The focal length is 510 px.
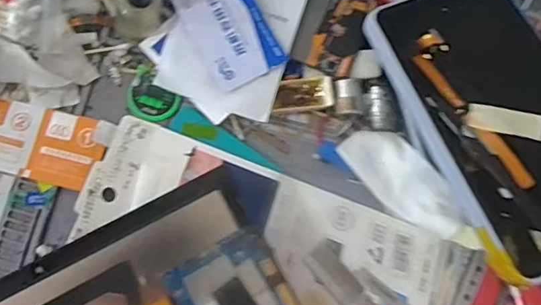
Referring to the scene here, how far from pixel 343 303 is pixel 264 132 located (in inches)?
4.79

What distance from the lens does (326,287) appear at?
0.35 m

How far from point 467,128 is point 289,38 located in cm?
12.7

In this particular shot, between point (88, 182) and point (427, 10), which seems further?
point (427, 10)

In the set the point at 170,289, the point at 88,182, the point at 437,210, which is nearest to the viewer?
the point at 170,289

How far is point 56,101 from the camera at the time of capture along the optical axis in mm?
339

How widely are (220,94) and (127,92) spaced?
6.8 centimetres

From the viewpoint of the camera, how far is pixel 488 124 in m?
0.34

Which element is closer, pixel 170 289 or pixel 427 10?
pixel 170 289

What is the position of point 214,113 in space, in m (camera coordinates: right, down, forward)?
(-0.041, -0.028, 0.351)

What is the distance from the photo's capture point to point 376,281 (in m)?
0.36

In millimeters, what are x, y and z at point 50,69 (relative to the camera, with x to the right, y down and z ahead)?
(-155, -58, 332)

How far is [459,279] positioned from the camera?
14.70 inches

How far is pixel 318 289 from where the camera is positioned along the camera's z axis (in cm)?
34.9

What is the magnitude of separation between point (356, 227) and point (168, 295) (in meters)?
0.14

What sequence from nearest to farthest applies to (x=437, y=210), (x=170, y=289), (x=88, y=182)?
1. (x=170, y=289)
2. (x=88, y=182)
3. (x=437, y=210)

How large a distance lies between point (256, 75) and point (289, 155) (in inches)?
2.48

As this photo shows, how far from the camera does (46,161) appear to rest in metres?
0.33

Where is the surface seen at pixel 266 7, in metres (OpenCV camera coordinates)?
(-0.005, -0.106, 0.366)

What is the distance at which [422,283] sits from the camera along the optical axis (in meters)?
0.37

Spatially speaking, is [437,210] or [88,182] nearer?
[88,182]

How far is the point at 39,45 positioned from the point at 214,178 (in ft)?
0.52

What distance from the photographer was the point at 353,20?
0.38 m
